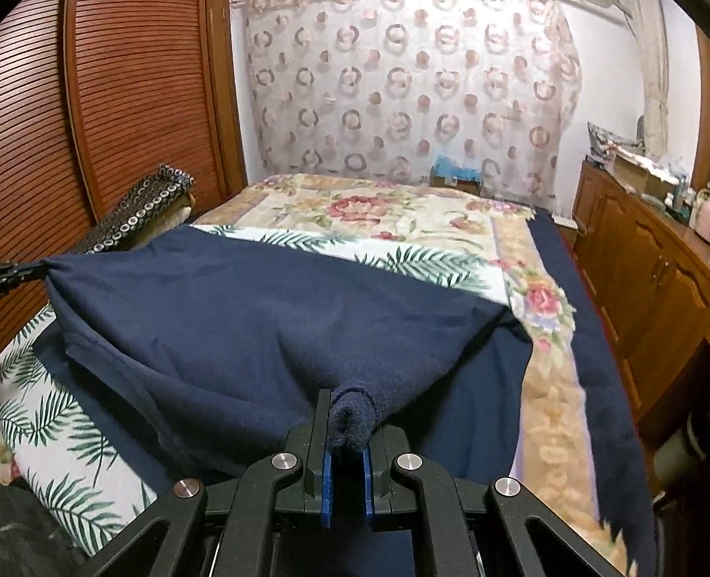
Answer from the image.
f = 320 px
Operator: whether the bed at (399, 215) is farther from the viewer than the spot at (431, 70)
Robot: No
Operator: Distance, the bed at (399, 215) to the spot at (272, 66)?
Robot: Straight line: 1618 millimeters.
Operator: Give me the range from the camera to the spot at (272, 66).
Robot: Around 1803 millimeters.
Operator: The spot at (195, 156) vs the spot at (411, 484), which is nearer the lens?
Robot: The spot at (411, 484) is closer to the camera.
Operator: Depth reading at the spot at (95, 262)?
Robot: Depth: 314 millimeters.
